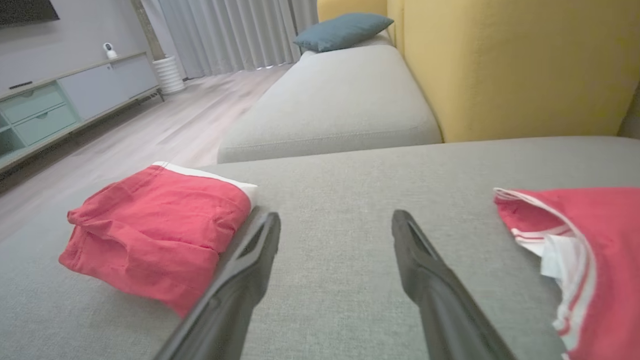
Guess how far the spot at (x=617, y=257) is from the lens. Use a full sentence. Relative to the camera, the spot at (x=617, y=257) sits at a depth of 17.3 cm.
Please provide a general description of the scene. The view shows a living room from just above a grey sofa seat, with two gripper fingers at the bottom of the image. Two red pieces of fabric with white edges rest on the seat, one on the left and one on the right. A cushion lies further along the sofa, and a low cabinet, a white ribbed pot and grey curtains are visible in the background.
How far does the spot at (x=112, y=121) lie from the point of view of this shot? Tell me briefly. The depth of the spot at (x=112, y=121) is 272.2 cm.
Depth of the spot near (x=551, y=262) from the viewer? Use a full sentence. The image puts the spot near (x=551, y=262) at a depth of 19.4 cm.
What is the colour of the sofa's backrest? Yellow
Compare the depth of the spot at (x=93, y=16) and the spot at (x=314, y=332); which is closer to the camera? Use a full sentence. Between the spot at (x=314, y=332) and the spot at (x=93, y=16), the nearer to the camera turns out to be the spot at (x=314, y=332).
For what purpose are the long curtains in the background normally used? They are normally used to cover a window, blocking light and providing privacy.
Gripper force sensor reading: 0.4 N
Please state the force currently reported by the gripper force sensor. The gripper force sensor reports a force of 0.4 N.
